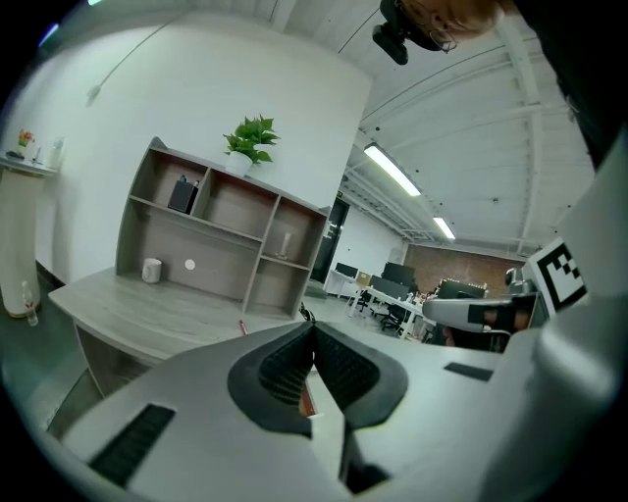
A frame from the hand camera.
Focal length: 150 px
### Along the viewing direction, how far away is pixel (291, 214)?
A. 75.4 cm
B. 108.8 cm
A

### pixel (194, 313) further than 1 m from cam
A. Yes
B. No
B

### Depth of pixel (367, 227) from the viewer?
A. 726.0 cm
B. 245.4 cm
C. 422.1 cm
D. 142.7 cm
C

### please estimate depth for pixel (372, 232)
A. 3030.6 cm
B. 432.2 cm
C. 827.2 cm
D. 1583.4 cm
B

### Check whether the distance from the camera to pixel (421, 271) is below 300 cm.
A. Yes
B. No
B

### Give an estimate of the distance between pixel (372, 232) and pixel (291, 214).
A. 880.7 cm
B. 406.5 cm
B

